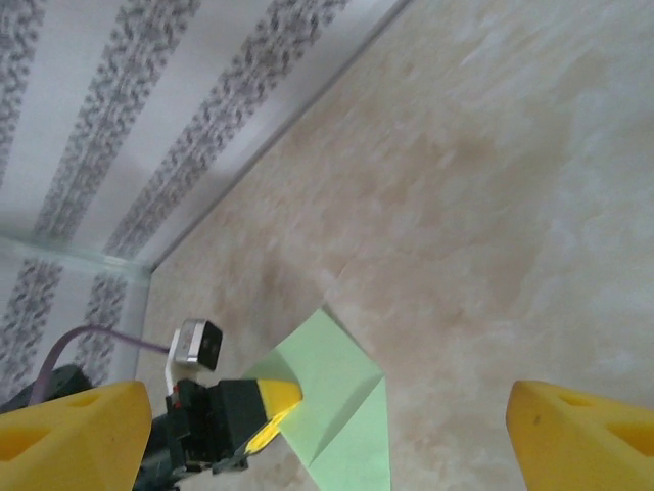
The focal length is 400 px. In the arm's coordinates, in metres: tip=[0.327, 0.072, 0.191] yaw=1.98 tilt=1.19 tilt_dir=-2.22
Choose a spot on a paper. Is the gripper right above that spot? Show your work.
Paper: at (337, 432)
Spot straight below the gripper: (612, 433)
Offset right in the picture ≈ -0.194 m
Offset up in the picture ≈ 0.011 m
Picture right, in the arm's axes = (cos(yaw), sin(yaw)) = (cos(1.98), sin(1.98)) = (-0.398, 0.917)
Picture up, in the arm's axes = (-sin(yaw), cos(yaw)) = (-0.917, -0.398)
Move = offset right × picture right + offset up × picture up = -0.194 × (-0.398, 0.917) + 0.011 × (-0.917, -0.398) = (0.067, -0.182) m
Target = tip + move = (0.327, 0.072) + (0.067, -0.182) = (0.394, -0.110) m
Distance to move = √(0.067² + (-0.182)²) = 0.194 m
Lined up (within 0.02 m)? 0.194 ≥ 0.02, so no
